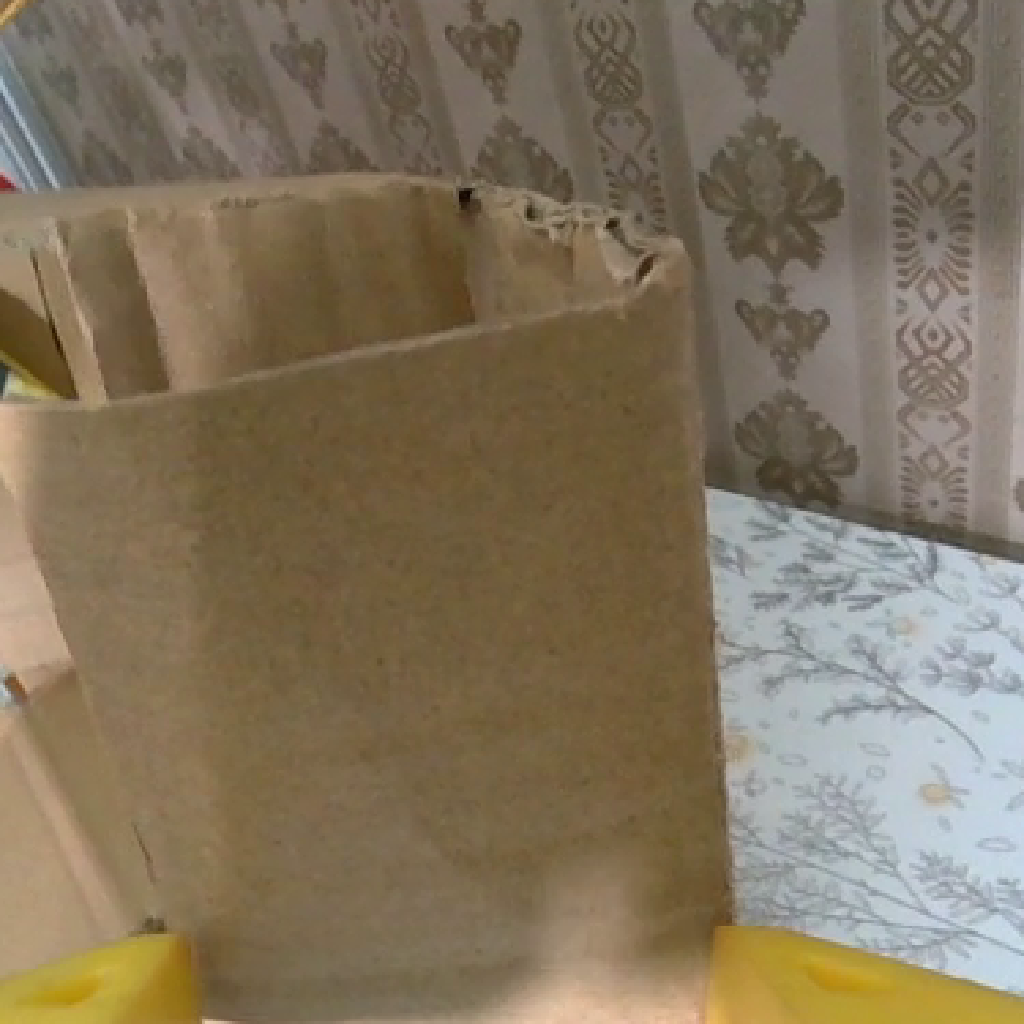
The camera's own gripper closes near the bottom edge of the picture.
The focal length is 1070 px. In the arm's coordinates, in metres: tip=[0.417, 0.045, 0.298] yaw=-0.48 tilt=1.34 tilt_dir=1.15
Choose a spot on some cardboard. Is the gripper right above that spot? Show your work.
Cardboard: pixel (342, 577)
Where the gripper would land: (452, 981)
Offset right in the picture ~ 0.003 m
Offset up in the picture ~ 0.010 m
Picture right, in the arm's axes = (cos(yaw), sin(yaw)) = (cos(-0.48), sin(-0.48)) = (0.887, -0.462)
Picture up, in the arm's axes = (-sin(yaw), cos(yaw)) = (0.462, 0.887)
Move = offset right * picture right + offset up * picture up = 0.003 * (0.887, -0.462) + 0.010 * (0.462, 0.887) = (0.007, 0.007) m
Target = tip + move = (0.417, 0.045) + (0.007, 0.007) = (0.424, 0.052) m
Distance to move = sqrt(0.007**2 + 0.007**2) = 0.010 m
Lined up (within 0.02 m)? 0.010 < 0.02, so yes
